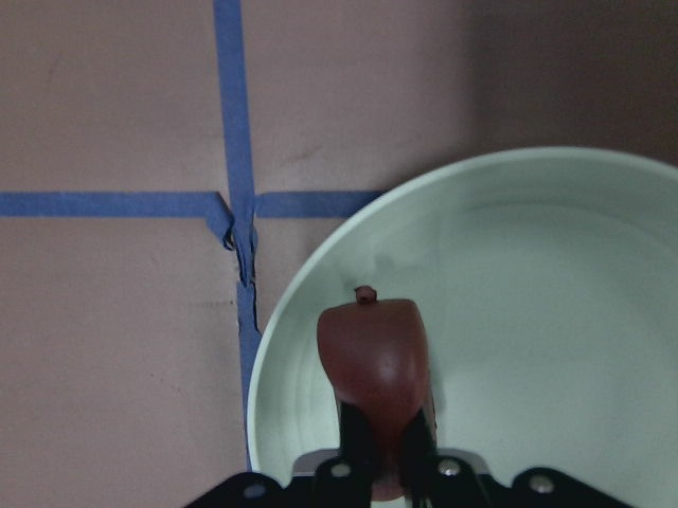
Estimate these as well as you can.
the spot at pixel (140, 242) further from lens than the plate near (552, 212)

Yep.

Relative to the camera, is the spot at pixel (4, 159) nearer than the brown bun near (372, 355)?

Nope.

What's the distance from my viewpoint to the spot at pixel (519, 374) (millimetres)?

Roughly 189 millimetres.

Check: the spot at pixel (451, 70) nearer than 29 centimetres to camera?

Yep.

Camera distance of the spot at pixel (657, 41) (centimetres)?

Roughly 16.2 centimetres.

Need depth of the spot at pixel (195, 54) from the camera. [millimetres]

Roughly 179 millimetres.

